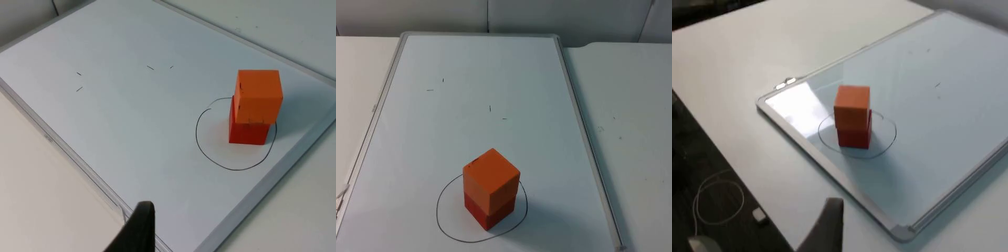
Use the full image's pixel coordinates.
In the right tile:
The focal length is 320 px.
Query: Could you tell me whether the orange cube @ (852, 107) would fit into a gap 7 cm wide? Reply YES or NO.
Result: YES
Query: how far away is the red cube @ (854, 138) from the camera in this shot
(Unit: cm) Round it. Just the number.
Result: 50
